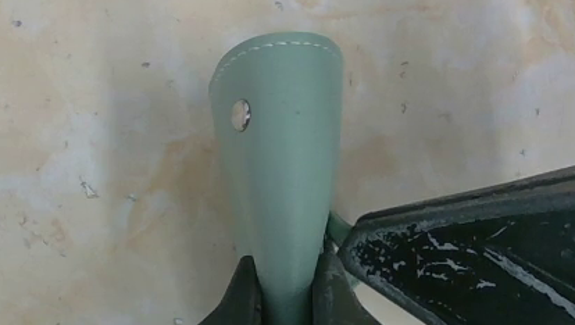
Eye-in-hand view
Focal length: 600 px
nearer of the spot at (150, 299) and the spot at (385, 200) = The spot at (150, 299).
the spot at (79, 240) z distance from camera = 0.169 metres.
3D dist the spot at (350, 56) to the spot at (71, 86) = 0.090 metres.
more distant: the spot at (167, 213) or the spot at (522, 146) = The spot at (522, 146).
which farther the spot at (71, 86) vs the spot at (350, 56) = The spot at (350, 56).
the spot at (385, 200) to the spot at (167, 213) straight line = 0.075 metres.
